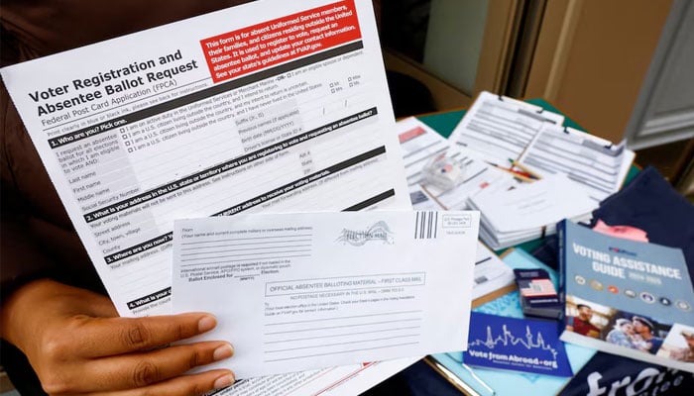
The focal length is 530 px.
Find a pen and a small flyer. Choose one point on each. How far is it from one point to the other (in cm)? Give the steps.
Pen: at (514, 173), depth ≈ 106.2 cm
Small flyer: at (516, 346), depth ≈ 76.9 cm
Gap across the image ≈ 27.8 cm
Depth gap = 106.2 − 76.9 = 29.3 cm
Straight-line distance = √(gap across the image² + depth gap²) = √(27.8² + 29.3²) = 40.4 cm
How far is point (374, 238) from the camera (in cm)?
56.0
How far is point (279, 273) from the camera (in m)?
0.542
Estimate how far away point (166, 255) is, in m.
0.516
